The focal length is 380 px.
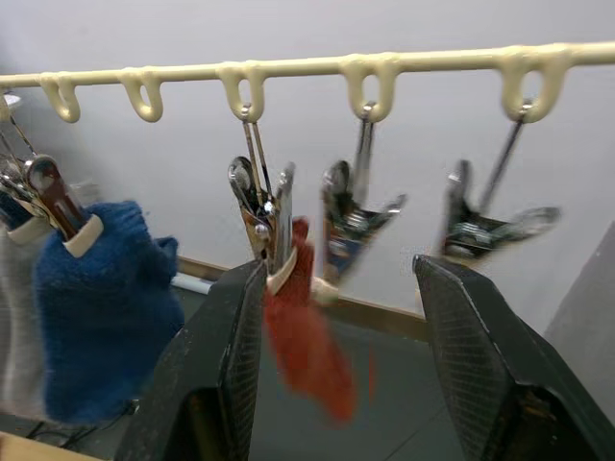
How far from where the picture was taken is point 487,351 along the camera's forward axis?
0.216 ft

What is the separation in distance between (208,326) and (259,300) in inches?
0.73

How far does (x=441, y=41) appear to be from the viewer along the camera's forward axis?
1.927 feet

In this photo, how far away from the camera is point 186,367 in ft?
0.206

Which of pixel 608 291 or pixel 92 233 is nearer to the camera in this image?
pixel 92 233

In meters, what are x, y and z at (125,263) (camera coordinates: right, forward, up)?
(-0.100, 0.205, -0.019)

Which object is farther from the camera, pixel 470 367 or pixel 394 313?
pixel 394 313

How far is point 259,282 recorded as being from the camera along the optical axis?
0.090 m

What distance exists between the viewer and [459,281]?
0.265 ft

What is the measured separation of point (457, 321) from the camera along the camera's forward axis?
0.078 meters

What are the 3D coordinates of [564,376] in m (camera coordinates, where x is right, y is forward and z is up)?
(0.043, 0.061, -0.024)

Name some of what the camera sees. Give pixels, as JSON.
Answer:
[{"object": "clipped red sock", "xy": [306, 327]}]

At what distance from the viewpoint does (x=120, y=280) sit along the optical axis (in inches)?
8.01

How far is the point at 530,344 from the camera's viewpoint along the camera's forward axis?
0.213ft

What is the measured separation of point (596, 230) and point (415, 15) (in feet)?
1.633

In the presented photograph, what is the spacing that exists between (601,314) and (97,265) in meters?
0.805

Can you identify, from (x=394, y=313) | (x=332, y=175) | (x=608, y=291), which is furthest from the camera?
(x=394, y=313)
